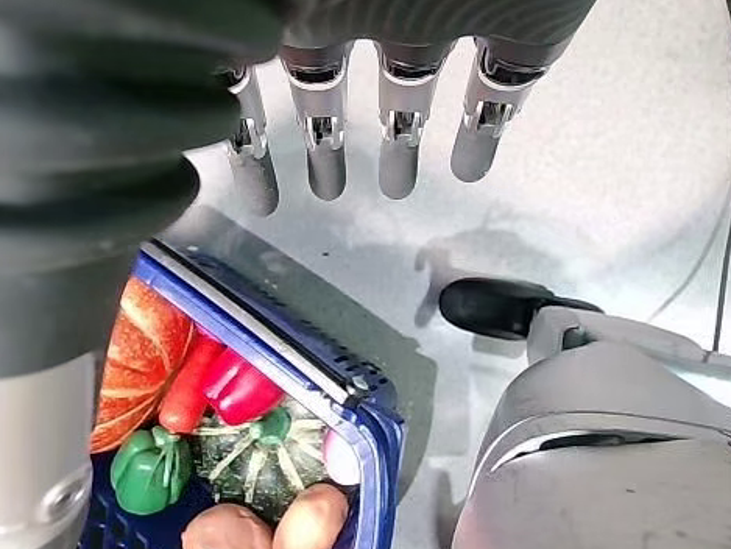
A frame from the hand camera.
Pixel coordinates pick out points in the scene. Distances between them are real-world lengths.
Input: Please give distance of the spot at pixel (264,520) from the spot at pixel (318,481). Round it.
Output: 7 centimeters.
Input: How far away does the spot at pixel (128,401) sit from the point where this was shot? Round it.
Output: 46 centimeters.
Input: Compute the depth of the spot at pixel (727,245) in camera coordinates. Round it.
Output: 58 centimeters.
